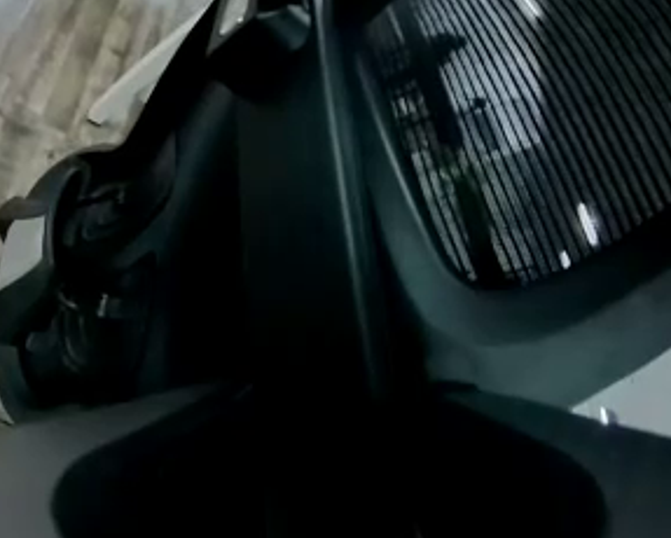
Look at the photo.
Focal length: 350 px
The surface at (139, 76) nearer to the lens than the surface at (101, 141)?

yep

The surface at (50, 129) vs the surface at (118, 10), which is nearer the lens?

surface at (50, 129)

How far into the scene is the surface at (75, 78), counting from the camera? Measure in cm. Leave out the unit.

90.2

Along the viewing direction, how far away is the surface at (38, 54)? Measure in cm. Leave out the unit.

77.5

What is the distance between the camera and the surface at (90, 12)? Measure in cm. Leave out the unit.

93.6

